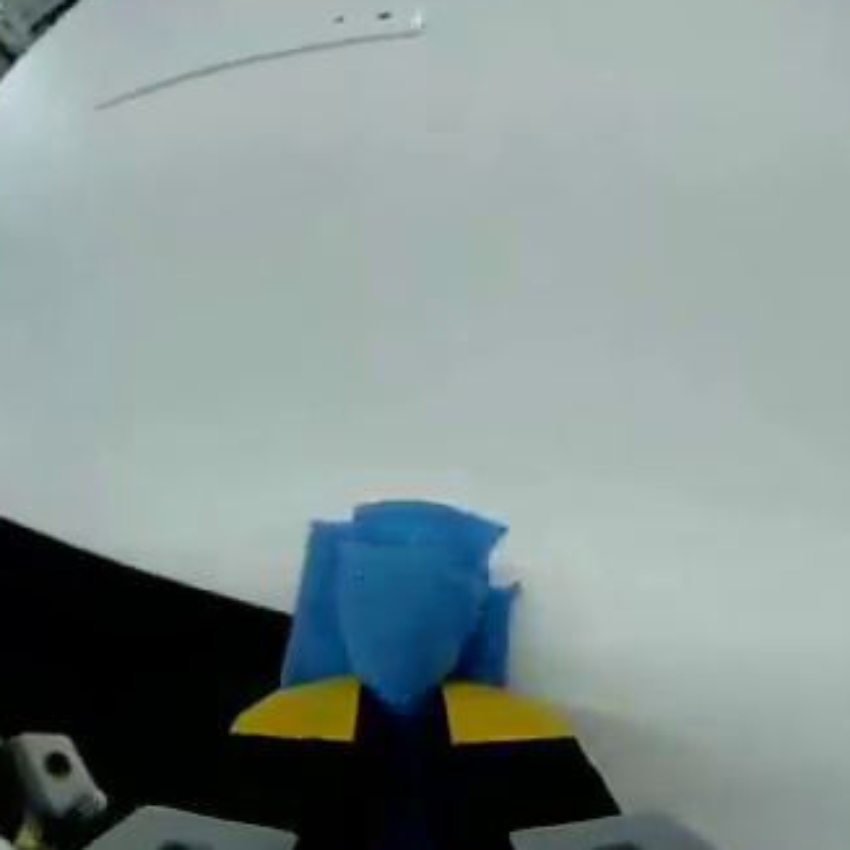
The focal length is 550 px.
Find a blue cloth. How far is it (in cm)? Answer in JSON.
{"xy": [404, 612], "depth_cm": 10.4}
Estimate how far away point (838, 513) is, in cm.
13.6
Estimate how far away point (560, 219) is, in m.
0.204
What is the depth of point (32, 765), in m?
0.176
